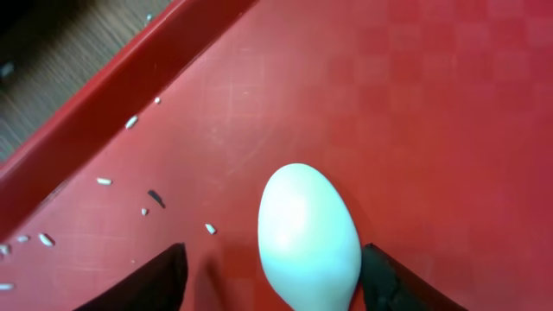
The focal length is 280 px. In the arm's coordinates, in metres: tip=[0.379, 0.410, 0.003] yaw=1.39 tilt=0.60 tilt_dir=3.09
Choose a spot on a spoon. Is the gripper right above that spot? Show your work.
Spoon: at (309, 233)
Where the gripper would land: (273, 257)
Offset right in the picture ≈ 0.012 m
Offset up in the picture ≈ 0.008 m
Picture right, in the arm's axes = (cos(yaw), sin(yaw)) = (cos(1.39), sin(1.39)) = (0.180, 0.984)
Picture up, in the arm's axes = (-sin(yaw), cos(yaw)) = (-0.984, 0.180)
Move = offset right × picture right + offset up × picture up = 0.012 × (0.180, 0.984) + 0.008 × (-0.984, 0.180) = (-0.006, 0.013) m
Target = tip + move = (0.379, 0.410) + (-0.006, 0.013) = (0.373, 0.423) m
Distance to move = √((-0.006)² + 0.013²) = 0.014 m
Lined up (within 0.02 m)? 0.014 < 0.02, so yes
